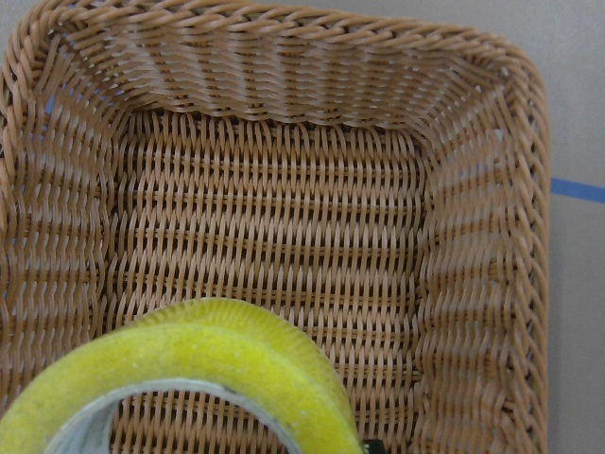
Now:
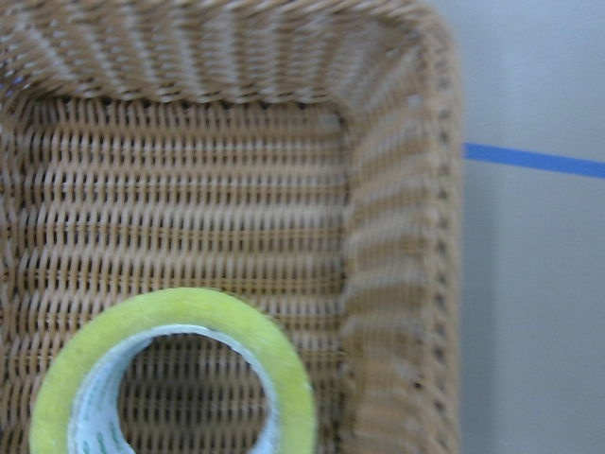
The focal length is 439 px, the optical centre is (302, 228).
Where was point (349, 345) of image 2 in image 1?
[423, 365]
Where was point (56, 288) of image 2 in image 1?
[143, 292]
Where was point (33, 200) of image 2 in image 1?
[125, 206]
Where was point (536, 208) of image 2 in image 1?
[602, 240]
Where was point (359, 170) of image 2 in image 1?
[435, 195]
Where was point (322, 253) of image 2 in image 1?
[399, 272]
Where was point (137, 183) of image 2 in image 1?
[223, 195]
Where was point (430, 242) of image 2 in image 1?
[523, 269]
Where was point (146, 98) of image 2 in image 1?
[235, 116]
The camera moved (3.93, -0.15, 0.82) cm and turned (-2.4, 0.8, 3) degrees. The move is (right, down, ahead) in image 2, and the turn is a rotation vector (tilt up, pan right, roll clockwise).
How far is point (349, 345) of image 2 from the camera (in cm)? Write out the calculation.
Match in image 1: (423, 365)
Lens distortion: small
Corrected for the turn = (423, 365) rotated by (2.4, -0.8, -3) degrees = (421, 338)
Shift in x = 421 − 349 = 72 px
Pixels from centre = 421 − 302 = 119 px
Depth = (focal length × move right − pixels from centre × move ahead) / shift = (439 × 3.93 − 119 × 0.82) / 72 = (1725.27 − 97.58) / 72 = 1627.69 / 72 = 22.6 cm
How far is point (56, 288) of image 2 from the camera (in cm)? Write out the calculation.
Match in image 1: (143, 292)
Lens distortion: small
Corrected for the turn = (143, 292) rotated by (2.4, -0.8, -3) degrees = (140, 282)
Shift in x = 140 − 56 = 84 px
Pixels from centre = 140 − 302 = -162 px
Depth = (focal length × move right − pixels from centre × move ahead) / shift = (439 × 3.93 − (-162) × 0.82) / 84 = (1725.27 − (-132.84)) / 84 = 1858.11 / 84 = 22.1 cm
